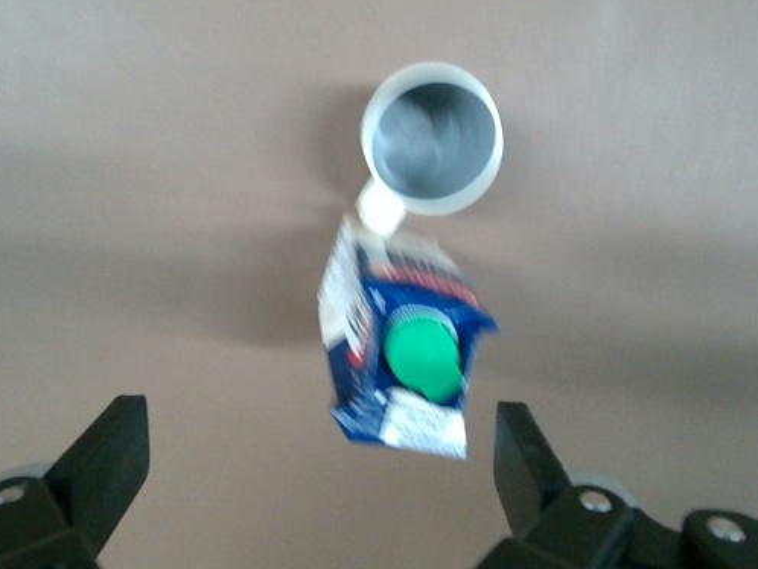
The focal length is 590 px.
Q1. The white cup, left of the hand or right of it?
A1. right

Q2. Given the gripper's current pointing direction, how far ahead of the fingertips is the white cup?
A2. approximately 283 mm

Q3. Based on the wrist camera, what up or down move of the end effector aligns it with the white cup?
A3. up: 102 mm

